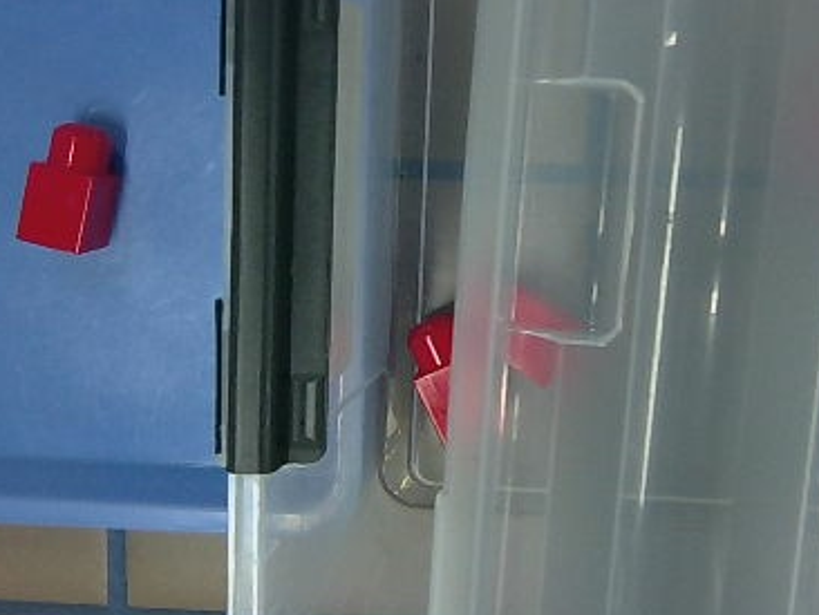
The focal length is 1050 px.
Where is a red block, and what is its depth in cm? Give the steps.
Position in the image: (70, 195)
Opposite edges: (61, 249), (84, 123)
Apparent span = sqrt((84 - 61)^2 + (249 - 123)^2) = 128 px
Actual span: about 6.1 cm
Depth = focal length * actual span / apparent span = 1050 * 6.1 / 128 = 50.0 cm
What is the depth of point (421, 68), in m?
0.486
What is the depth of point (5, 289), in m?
0.526
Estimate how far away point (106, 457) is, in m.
0.542
